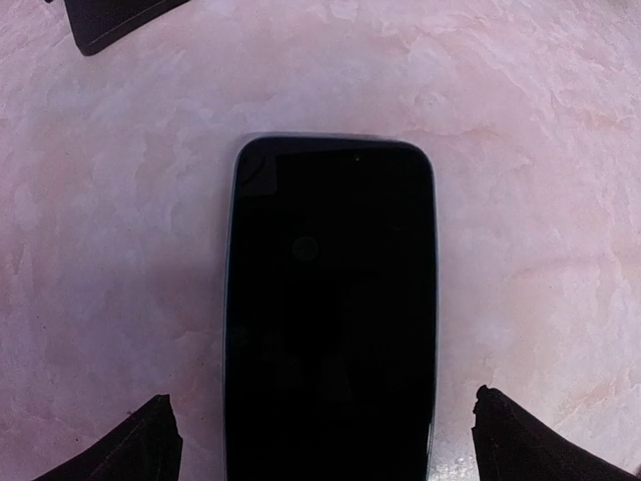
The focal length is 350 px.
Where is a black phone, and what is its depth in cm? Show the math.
Position in the image: (331, 323)
Endpoints: (226, 309), (436, 309)
Span in the image = 436 - 226 = 210 px
True span ~ 7.0 cm
Depth = focal length * true span / span in the image = 350 * 7.0 / 210 = 11.7 cm
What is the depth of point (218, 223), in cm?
12.5
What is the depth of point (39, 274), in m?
0.117
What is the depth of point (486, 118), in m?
0.141
